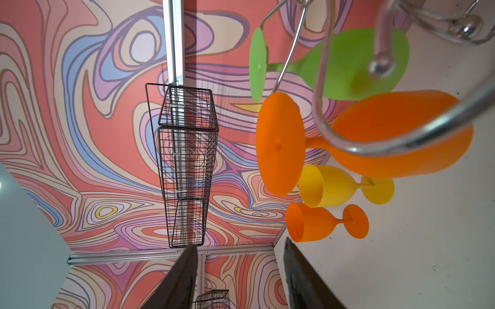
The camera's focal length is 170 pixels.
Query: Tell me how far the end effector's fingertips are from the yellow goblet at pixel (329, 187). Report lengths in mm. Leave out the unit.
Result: 278
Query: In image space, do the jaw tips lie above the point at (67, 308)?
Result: yes
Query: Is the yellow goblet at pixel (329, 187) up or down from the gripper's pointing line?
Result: down
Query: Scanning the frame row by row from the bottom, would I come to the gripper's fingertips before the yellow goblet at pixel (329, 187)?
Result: yes
